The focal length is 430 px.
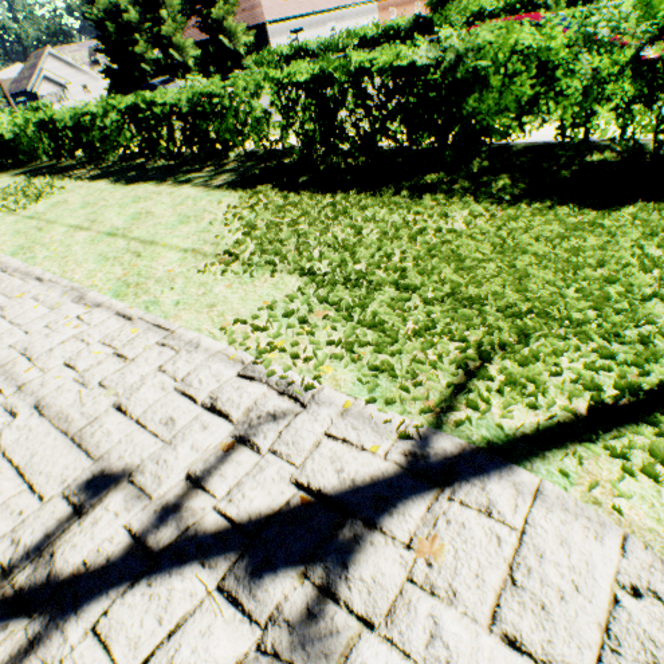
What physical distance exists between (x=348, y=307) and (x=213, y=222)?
3.95m

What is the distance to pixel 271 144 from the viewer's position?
907cm

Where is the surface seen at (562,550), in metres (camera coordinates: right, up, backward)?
(1.10, -1.03, -2.12)

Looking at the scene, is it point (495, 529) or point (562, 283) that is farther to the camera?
point (562, 283)

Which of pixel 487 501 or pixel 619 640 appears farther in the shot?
pixel 487 501

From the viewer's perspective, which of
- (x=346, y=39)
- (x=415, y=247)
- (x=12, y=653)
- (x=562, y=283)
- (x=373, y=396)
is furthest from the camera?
(x=346, y=39)

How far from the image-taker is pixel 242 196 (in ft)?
25.7

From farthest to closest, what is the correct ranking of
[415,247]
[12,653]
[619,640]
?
[415,247]
[12,653]
[619,640]

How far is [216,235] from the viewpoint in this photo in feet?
20.9

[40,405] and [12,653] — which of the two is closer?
[12,653]

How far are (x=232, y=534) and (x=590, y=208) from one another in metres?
4.84

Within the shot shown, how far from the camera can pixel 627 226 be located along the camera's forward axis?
428 cm

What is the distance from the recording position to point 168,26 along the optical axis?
32.2m

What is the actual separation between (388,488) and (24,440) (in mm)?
2989

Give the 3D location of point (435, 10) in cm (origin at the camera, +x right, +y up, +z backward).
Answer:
(515, 1612, -2078)

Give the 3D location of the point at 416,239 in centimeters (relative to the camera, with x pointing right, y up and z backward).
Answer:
(100, 111, -505)

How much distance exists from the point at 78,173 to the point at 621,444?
15934 mm

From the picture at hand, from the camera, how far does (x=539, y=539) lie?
218cm

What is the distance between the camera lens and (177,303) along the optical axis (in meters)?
4.93

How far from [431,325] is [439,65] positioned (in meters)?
4.61

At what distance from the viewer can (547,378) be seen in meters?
2.93

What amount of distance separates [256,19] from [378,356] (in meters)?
36.3

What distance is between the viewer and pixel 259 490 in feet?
8.87
